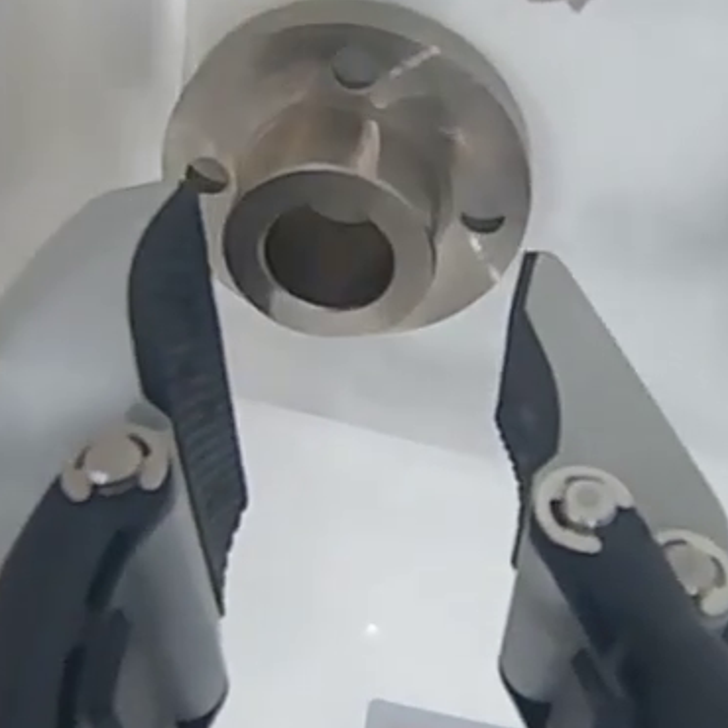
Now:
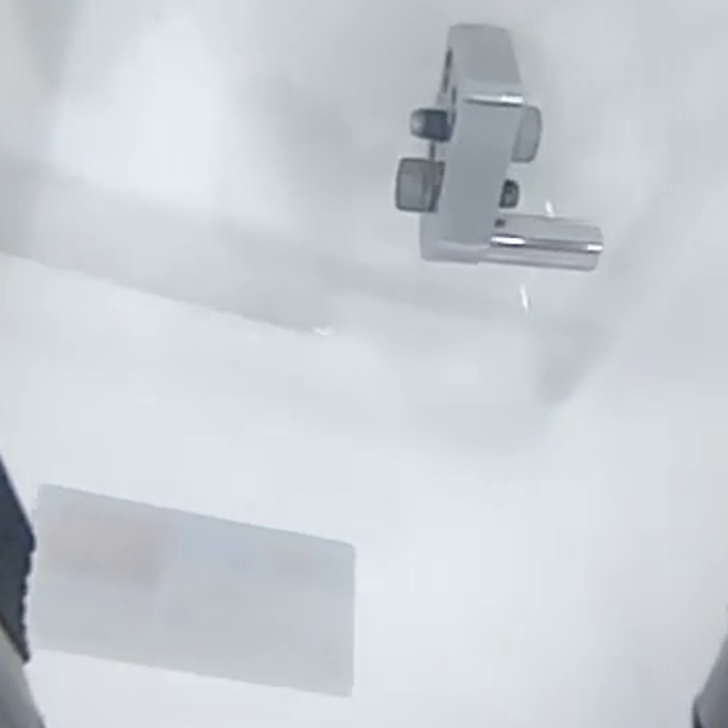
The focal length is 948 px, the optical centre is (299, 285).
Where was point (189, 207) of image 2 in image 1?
hidden
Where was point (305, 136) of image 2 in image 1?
[663, 284]
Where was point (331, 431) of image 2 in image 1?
hidden
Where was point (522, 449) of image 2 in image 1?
out of view
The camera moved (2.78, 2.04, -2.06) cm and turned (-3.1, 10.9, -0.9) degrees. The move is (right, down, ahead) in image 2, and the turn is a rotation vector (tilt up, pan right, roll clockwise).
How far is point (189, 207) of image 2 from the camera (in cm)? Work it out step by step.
In image 1: hidden, so can't triangulate
Depth by eye ≈ 19.1 cm
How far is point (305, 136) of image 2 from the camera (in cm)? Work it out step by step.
In image 1: (663, 284)
Lens distortion: small
Corrected for the turn = (663, 284) rotated by (3.1, -10.9, 0.9) degrees = (469, 238)
Shift in x = 469 − 305 = 164 px
Pixels from centre = 469 − 299 = 170 px
Depth = (focal length × move right − pixels from centre × move ahead) ÷ shift = (948 × 2.78 − 170 × (-2.06)) ÷ 164 = (2635.44 − (-350.2)) ÷ 164 = 2985.64 ÷ 164 = 18.2 cm
